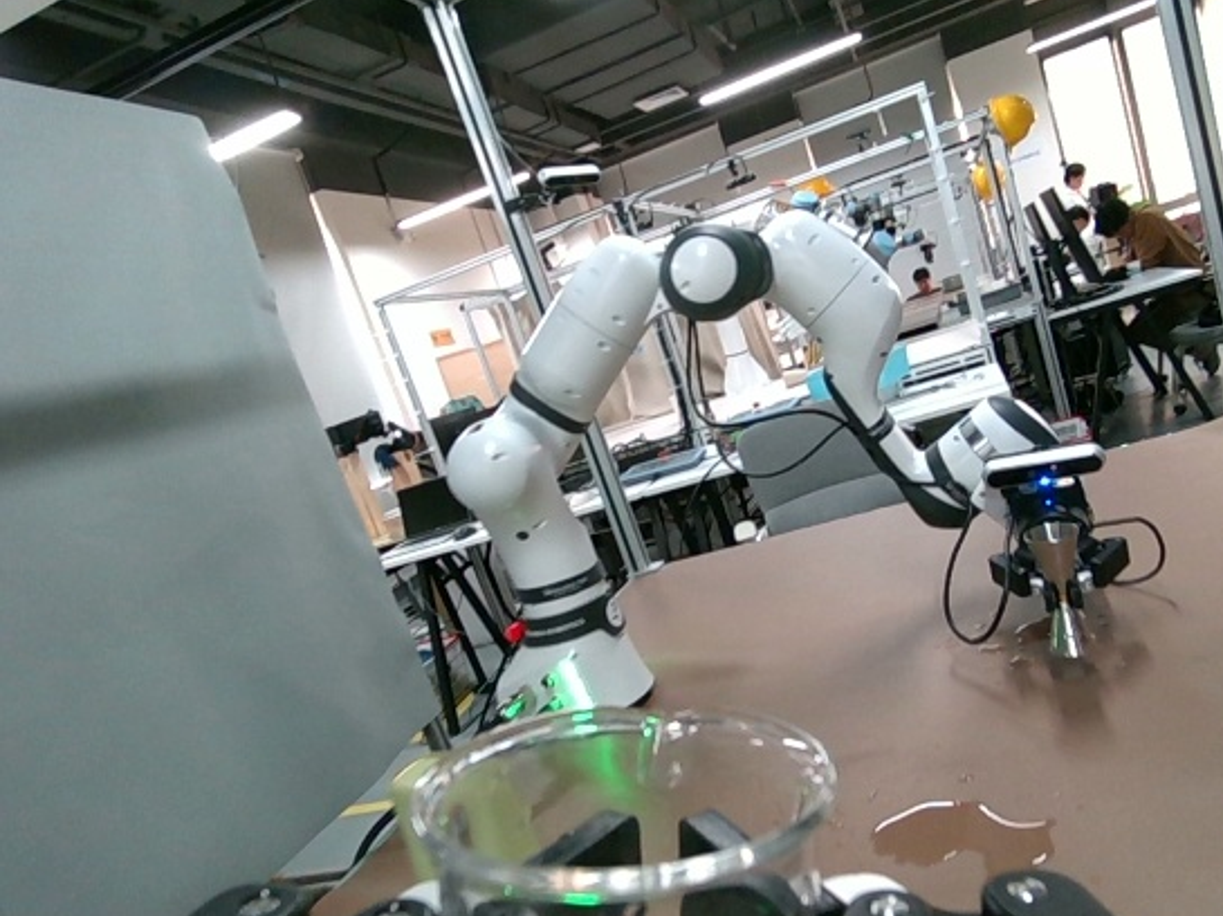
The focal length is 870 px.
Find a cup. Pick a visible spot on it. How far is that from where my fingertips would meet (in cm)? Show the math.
Where the fingertips would meet: at (666, 827), depth ≈ 16.4 cm
Cup: at (631, 887), depth ≈ 10.3 cm
Ahead = object depth - fingertip depth = 10.3 - 16.4 = -6.1 cm
Right of the fingertips ≈ 0.0 cm
Down from the fingertips ≈ -1.5 cm
Straight-line distance = √(ahead² + right² + down²) = √((-6.1)² + 0.0² + (-1.5)²) = 6.3 cm
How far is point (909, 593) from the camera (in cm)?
118.9
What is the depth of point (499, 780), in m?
0.14
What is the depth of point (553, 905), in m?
0.10
